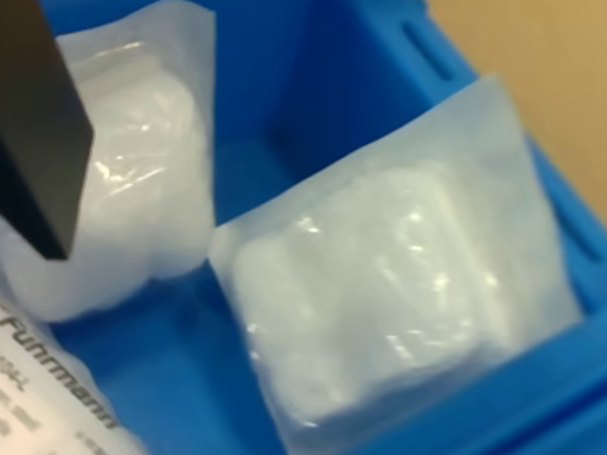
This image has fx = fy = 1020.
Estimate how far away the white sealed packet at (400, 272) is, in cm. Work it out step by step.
Actual size: about 7.7 cm
Opposite edges: (250, 356), (545, 192)
Size in pixels = sqrt((545 - 250)^2 + (356 - 192)^2) = 338 px
Depth = focal length * actual size / size in pixels = 1020 * 7.7 / 338 = 23.2 cm
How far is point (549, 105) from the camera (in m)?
0.326
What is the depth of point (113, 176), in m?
0.221
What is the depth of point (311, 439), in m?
0.236
